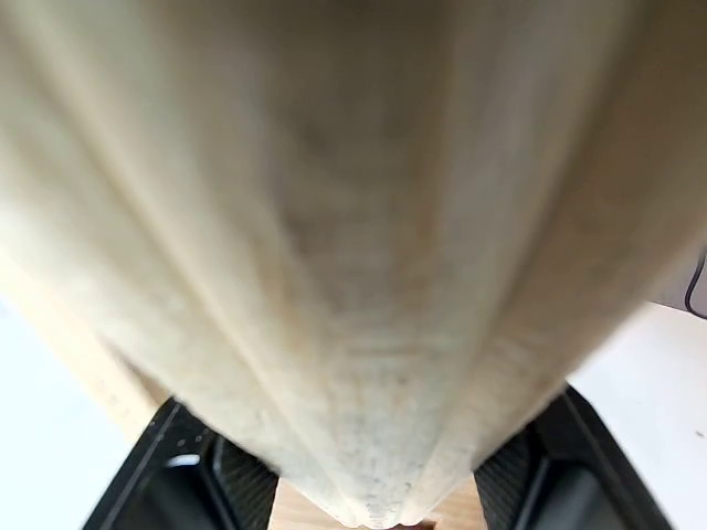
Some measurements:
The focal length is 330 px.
**Question:** Tell me the distance from the camera to point x=144, y=182. Use centimetres. Return JSON.
**Answer:** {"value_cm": 4.8}

**Question:** Checking: how far is point x=503, y=399 from my camera right now? Use centimetres. Return JSON.
**Answer:** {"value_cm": 5.1}

**Question:** what depth is point x=626, y=464 at
Use centimetres. Return JSON.
**Answer:** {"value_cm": 4.6}

**Question:** What's the as-the-crow-flies distance from point x=144, y=182 to point x=534, y=134? Use centimetres. Return JSON.
**Answer:** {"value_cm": 5.1}

**Question:** Determine whether point x=432, y=30 is positioned at a distance of less than 6.7 cm from the camera. Return JSON.
**Answer:** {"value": true}

**Question:** the depth at point x=534, y=134? Use centimetres. Return JSON.
**Answer:** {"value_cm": 3.6}

